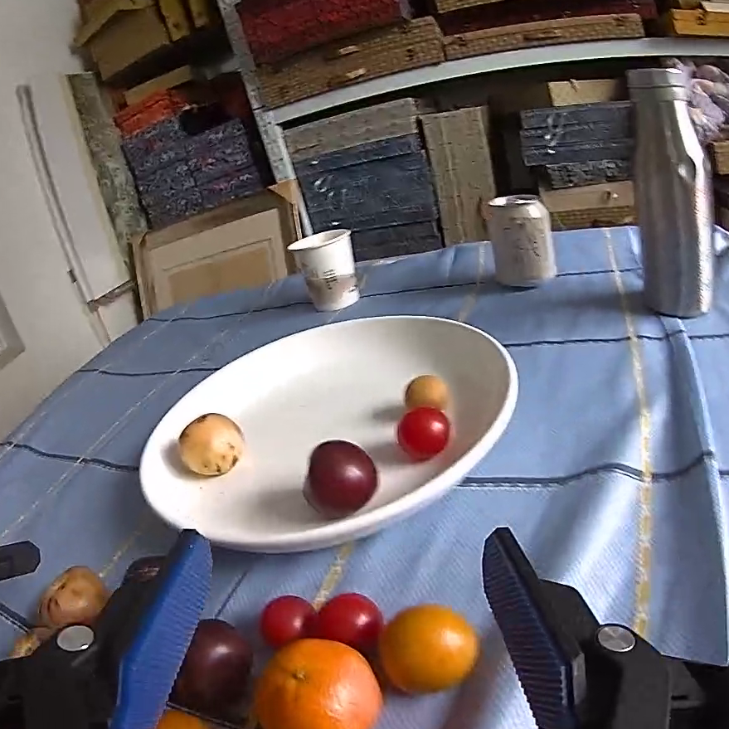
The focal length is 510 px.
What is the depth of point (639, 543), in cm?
20.6
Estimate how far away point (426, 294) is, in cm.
56.0
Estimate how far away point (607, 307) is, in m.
0.417
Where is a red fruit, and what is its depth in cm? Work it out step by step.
Location: (421, 430)
Endpoints: (404, 451), (442, 413)
Apparent span = √((442 - 404)² + (451 - 413)²) = 54 px
Physical span ≈ 3.1 cm
Distance = focal length × physical span / apparent span = 510 × 3.1 / 54 = 29.3 cm
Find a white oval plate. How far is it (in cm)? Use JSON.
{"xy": [334, 382], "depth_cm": 41.6}
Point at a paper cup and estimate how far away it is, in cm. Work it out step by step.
Location: (325, 255)
Endpoints: (305, 280), (353, 260)
Apparent span = √((353 - 305)² + (280 - 260)²) = 52 px
Physical span ≈ 6.1 cm
Distance = focal length × physical span / apparent span = 510 × 6.1 / 52 = 59.8 cm
